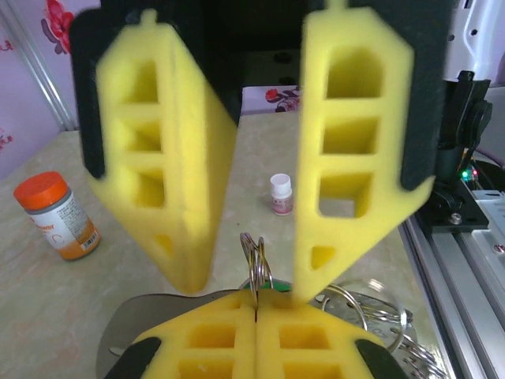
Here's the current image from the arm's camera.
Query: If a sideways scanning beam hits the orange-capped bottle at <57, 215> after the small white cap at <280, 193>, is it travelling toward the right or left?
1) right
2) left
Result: 2
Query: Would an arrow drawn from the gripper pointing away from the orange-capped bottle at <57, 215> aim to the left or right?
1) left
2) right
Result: 2
